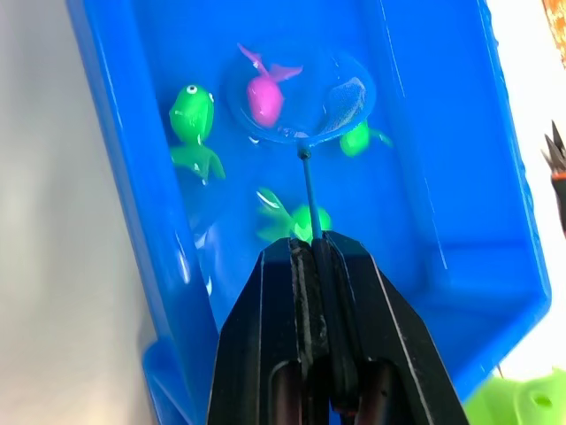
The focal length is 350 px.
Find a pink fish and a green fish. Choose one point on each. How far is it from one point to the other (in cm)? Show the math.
Pink fish: pixel (266, 99), depth ≈ 16.4 cm
Green fish: pixel (191, 114), depth ≈ 14.7 cm
Gap across the image ≈ 3.3 cm
Depth gap = 16.4 - 14.7 = 1.7 cm
Total distance = sqrt(gap across the image^2 + depth gap^2) = sqrt(3.3^2 + 1.7^2) = 3.7 cm
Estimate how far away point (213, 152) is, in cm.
16.1
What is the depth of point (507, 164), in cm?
19.7
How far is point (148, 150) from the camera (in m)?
0.091
